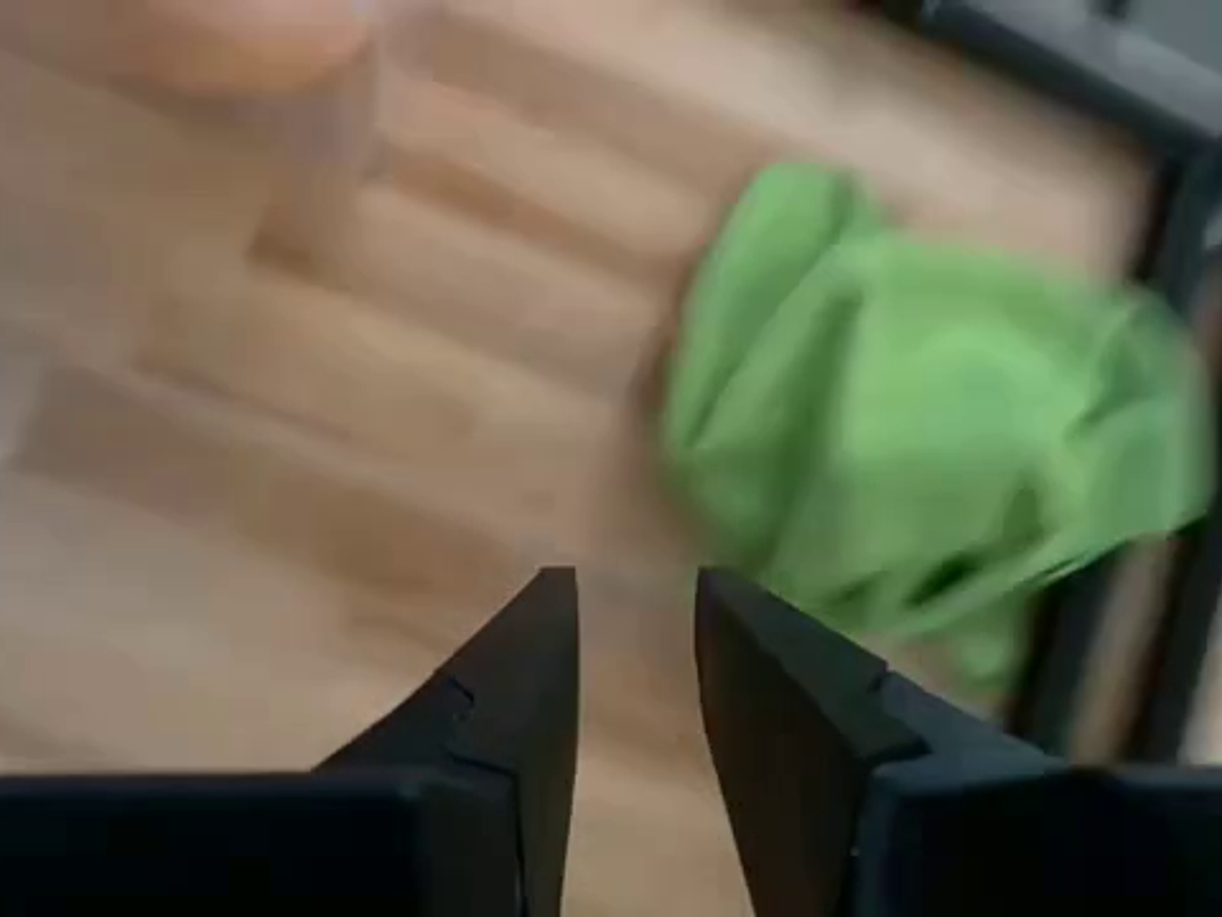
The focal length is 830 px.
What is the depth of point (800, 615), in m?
0.090
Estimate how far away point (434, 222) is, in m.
0.298
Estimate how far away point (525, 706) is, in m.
0.067
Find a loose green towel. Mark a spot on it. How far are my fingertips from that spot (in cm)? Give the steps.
Where the fingertips would meet: pixel (648, 602), depth ≈ 10.9 cm
Loose green towel: pixel (922, 434), depth ≈ 26.5 cm
Ahead = object depth − fingertip depth = 26.5 − 10.9 = 15.6 cm
Right of the fingertips ≈ 10.3 cm
Down from the fingertips ≈ -2.7 cm
Straight-line distance = √(ahead² + right² + down²) = √(15.6² + 10.3² + (-2.7)²) = 18.9 cm
